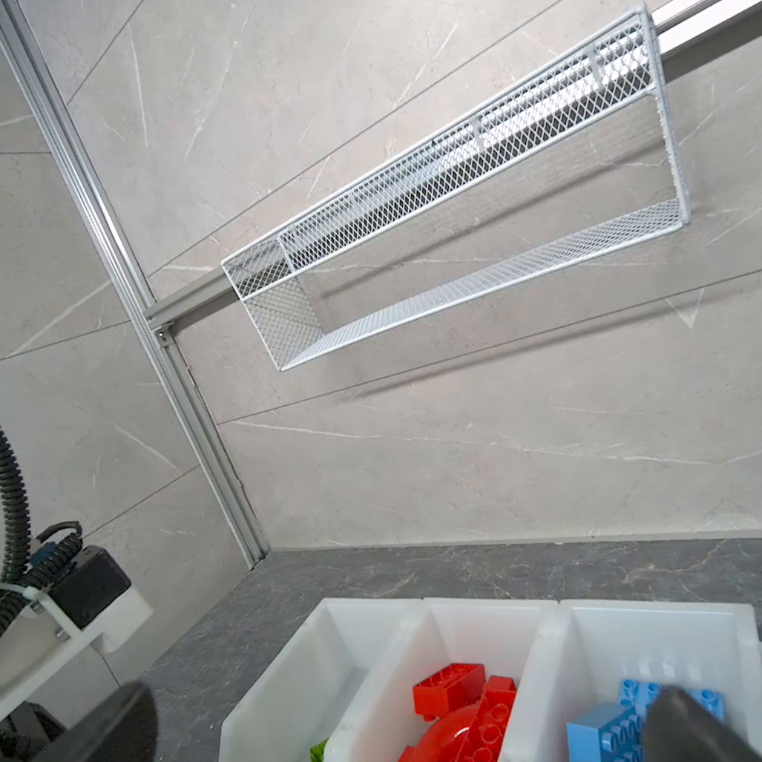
Question: What's the horizontal offset of the white bin at column 337, row 682 from the tool tip in this view?
Answer: Left 5.9 centimeters.

Question: How far is the red rectangular plastic brick at column 451, row 688 from where the fingertips are?
Answer: 31.6 centimeters.

Question: would 50 centimeters of forward travel leave the gripper short of the white bin at column 337, row 682
True or false?
Answer: False.

